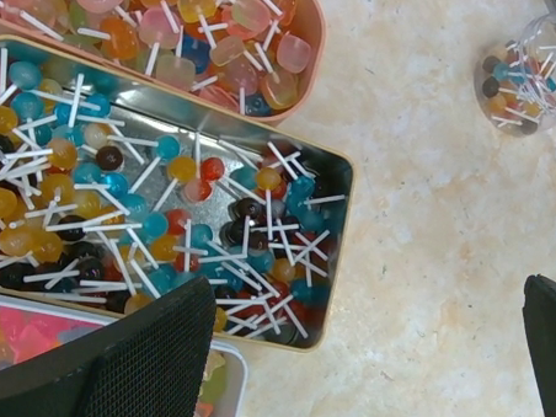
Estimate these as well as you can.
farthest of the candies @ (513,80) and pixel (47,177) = candies @ (513,80)
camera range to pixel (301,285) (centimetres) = 31.7
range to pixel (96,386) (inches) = 3.5
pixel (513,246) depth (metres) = 0.400
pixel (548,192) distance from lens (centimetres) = 42.1
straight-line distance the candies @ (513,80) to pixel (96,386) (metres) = 0.392
